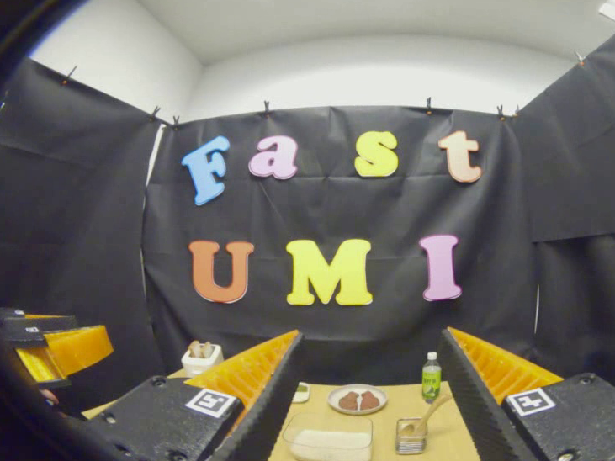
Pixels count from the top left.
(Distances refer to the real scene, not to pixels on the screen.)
**Question:** I'd like to know the distance between the point at 316,143 and the point at 521,310.
**Answer:** 50.8 in

**Question:** Determine the distance from the point at 533,67 to the point at 381,177.
**Answer:** 94.1 in

**Question:** Looking at this photo, what's the depth of the point at 394,255?
**Answer:** 42.3 in

**Question:** Along the viewing direction, how far away is the point at 396,273?
**Answer:** 41.6 in

**Question:** The point at 521,310 is it farther from camera than the point at 316,143? Answer yes or no.
**Answer:** no

